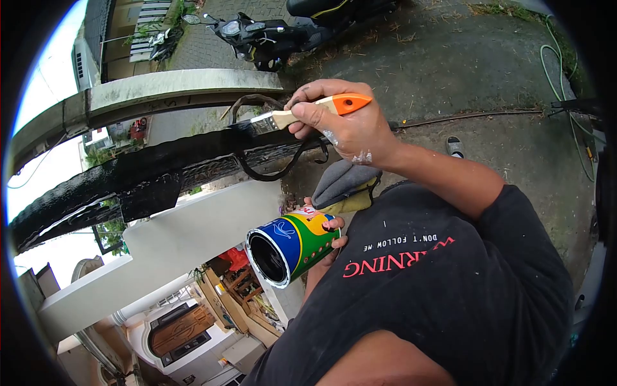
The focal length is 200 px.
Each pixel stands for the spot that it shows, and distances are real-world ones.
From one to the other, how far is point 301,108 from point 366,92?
2.60 inches

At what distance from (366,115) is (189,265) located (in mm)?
1620

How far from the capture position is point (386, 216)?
303 mm

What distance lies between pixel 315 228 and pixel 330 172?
120 millimetres

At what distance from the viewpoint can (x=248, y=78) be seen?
1.377 meters

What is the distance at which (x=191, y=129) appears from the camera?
3.901m

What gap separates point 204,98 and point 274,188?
3.162 ft

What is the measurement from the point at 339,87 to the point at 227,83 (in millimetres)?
1449

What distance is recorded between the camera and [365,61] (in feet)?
4.309

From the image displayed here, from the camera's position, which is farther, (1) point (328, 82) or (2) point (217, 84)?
(2) point (217, 84)

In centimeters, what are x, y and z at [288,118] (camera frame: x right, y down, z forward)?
(-2.3, -8.6, 20.5)

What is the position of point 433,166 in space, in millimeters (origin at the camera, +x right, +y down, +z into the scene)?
(146, -36, 198)

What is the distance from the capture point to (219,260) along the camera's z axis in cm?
212.7

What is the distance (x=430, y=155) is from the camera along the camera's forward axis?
0.643 feet

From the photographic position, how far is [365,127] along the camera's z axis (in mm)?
171

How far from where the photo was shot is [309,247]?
277 mm

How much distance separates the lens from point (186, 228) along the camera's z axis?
4.010 ft

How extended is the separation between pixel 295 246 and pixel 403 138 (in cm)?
125.9

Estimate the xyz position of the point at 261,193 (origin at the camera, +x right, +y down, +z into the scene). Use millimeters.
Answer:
(-408, -27, 1645)
